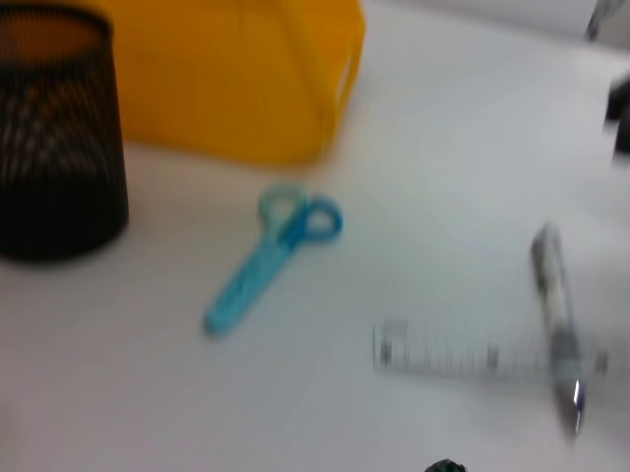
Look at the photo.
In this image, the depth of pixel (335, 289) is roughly 322 mm.
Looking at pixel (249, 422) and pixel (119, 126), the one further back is pixel (119, 126).
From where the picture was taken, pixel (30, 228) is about 297 mm away.
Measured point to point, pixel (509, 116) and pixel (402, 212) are 192 mm apart.
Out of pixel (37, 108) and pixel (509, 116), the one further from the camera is pixel (509, 116).
